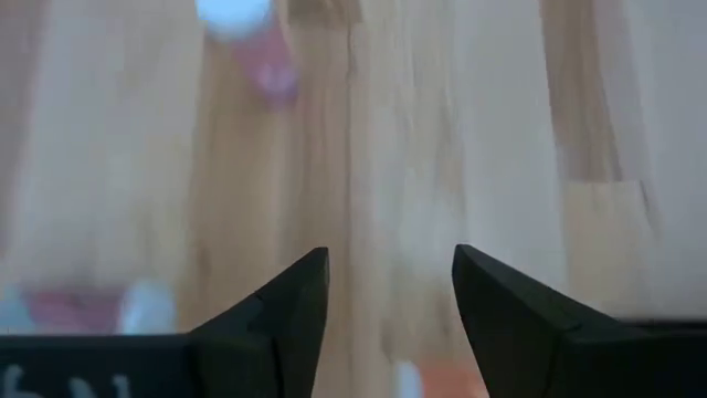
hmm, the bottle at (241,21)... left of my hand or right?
left
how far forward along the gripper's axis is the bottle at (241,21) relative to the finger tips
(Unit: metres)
0.036
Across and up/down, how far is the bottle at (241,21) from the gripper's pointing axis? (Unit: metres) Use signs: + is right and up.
[-0.049, 0.070]
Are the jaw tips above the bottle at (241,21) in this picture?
no
